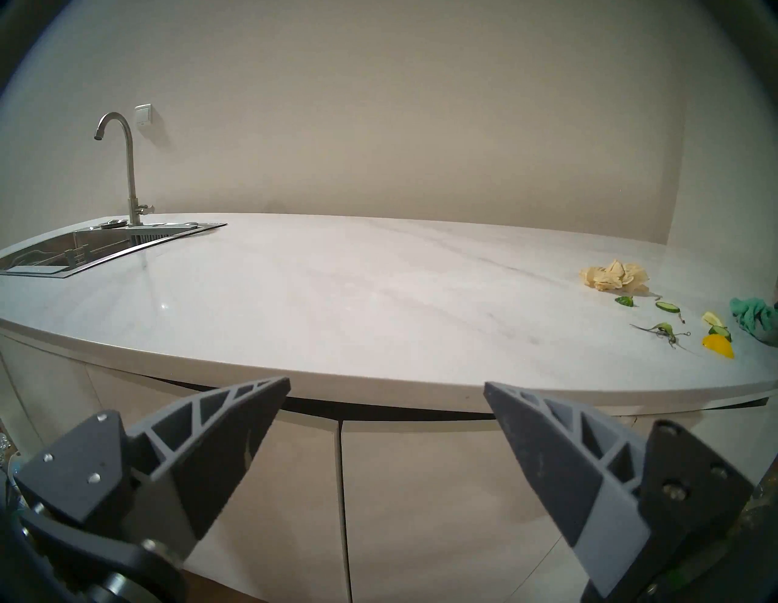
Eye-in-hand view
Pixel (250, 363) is 0 in above the countertop.
